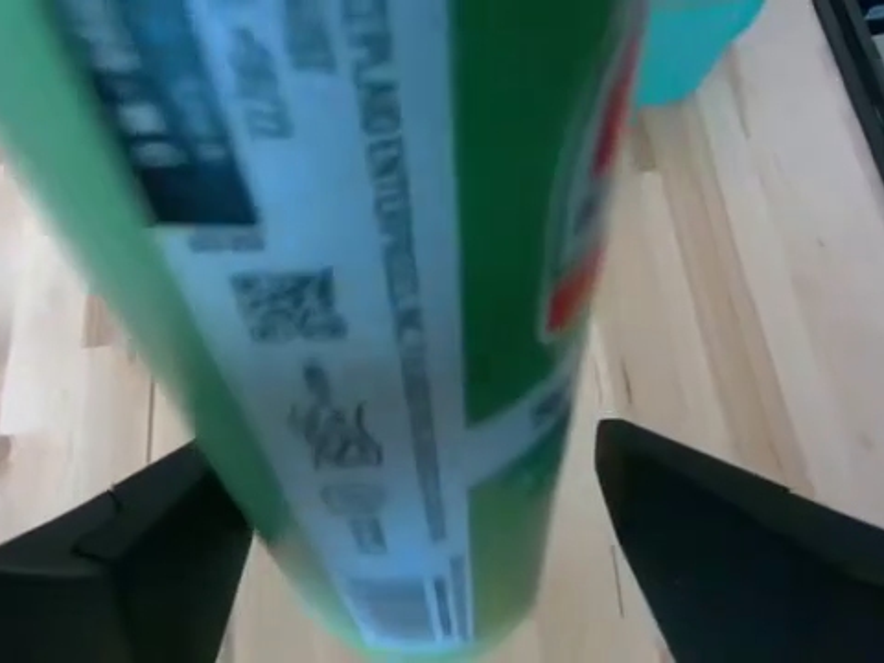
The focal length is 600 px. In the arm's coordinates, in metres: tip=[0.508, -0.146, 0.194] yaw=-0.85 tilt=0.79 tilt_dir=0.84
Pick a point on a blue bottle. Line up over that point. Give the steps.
Blue bottle: at (697, 26)
Where the gripper would land: (432, 441)
Error right in the image: about 0.123 m
Error up in the image: about 0.207 m
Image right, in the arm's axes = (cos(yaw), sin(yaw)) = (cos(-0.85), sin(-0.85)) = (0.660, -0.751)
Image up, in the arm's axes = (-sin(yaw), cos(yaw)) = (0.751, 0.660)
Move = error right * image right + error up * image up = 0.123 * (0.660, -0.751) + 0.207 * (0.751, 0.660) = (0.237, 0.044) m
Target = tip + move = (0.508, -0.146) + (0.237, 0.044) = (0.745, -0.102) m
Distance to move = sqrt(0.237^2 + 0.044^2) = 0.241 m
Already lined up (within 0.02 m)? 0.241 >= 0.02, so no
